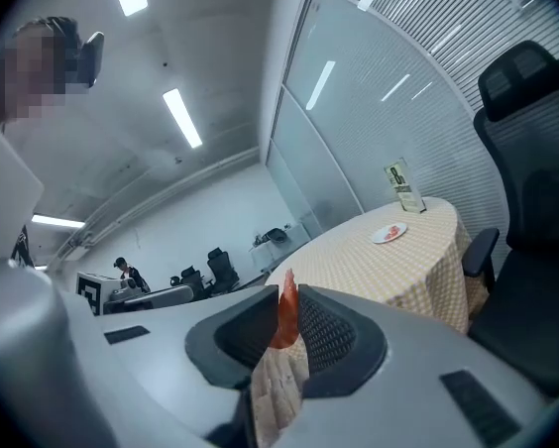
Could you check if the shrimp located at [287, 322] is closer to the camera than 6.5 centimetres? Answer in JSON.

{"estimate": false}

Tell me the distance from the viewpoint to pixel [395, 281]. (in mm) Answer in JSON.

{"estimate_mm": 297}

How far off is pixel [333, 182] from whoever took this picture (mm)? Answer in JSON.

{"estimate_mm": 1540}

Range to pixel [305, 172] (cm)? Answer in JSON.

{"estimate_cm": 198.1}

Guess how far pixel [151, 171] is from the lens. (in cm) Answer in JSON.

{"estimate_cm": 259.3}

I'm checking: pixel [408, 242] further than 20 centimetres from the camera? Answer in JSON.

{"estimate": true}

